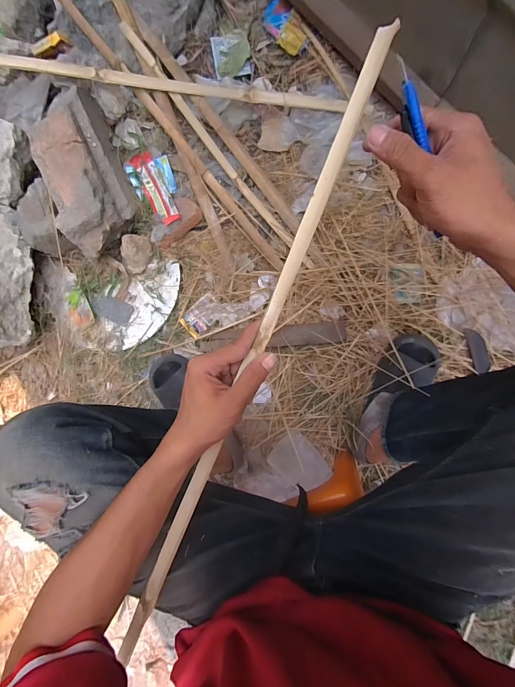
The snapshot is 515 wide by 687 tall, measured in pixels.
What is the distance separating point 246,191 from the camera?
774 mm

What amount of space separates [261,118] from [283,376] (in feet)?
2.17

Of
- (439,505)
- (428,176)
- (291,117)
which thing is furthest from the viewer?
(291,117)

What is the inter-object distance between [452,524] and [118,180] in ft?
3.02

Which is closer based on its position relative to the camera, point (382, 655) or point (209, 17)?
point (382, 655)

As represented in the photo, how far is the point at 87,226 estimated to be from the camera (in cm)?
69.6

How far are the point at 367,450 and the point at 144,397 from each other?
22.46 inches

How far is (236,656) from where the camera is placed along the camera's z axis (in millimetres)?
321

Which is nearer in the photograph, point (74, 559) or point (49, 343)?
point (74, 559)

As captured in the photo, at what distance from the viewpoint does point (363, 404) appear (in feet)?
2.53

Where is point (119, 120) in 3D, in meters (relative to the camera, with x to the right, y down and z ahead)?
(-0.336, -0.544, 0.766)

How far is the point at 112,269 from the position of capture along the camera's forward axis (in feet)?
2.62

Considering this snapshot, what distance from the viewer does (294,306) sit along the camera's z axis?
78.4 centimetres

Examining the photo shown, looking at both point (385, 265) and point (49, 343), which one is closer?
point (385, 265)

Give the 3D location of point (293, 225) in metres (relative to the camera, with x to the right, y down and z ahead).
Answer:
(0.088, -0.288, 0.767)

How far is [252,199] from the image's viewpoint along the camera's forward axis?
77.8cm

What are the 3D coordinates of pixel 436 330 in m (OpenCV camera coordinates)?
(0.416, -0.030, 0.730)

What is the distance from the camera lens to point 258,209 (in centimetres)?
78.7

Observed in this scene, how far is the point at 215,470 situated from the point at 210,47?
108.5 centimetres

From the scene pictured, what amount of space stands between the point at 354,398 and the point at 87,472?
59.2 centimetres

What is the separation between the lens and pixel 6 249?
71.6 centimetres

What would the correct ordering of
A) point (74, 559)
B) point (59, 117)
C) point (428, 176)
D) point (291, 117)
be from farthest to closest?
point (291, 117), point (59, 117), point (74, 559), point (428, 176)

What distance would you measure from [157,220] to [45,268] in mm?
343
